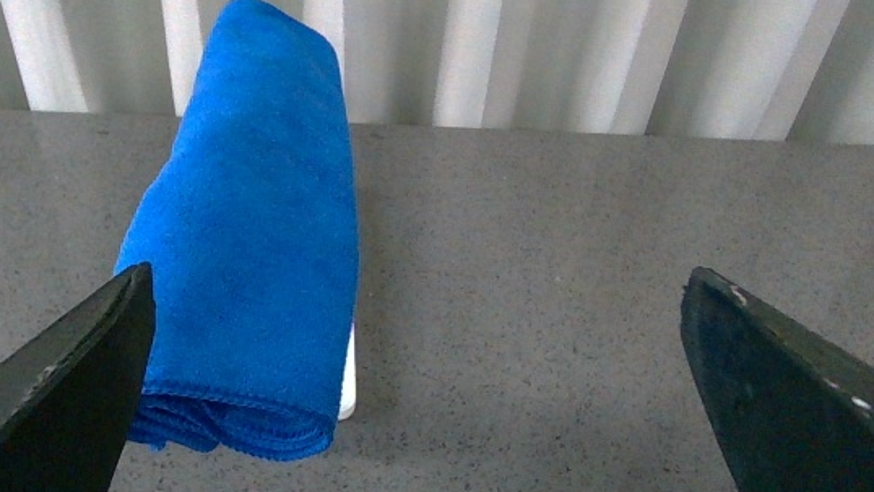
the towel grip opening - 12 cm.
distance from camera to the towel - 31 cm.
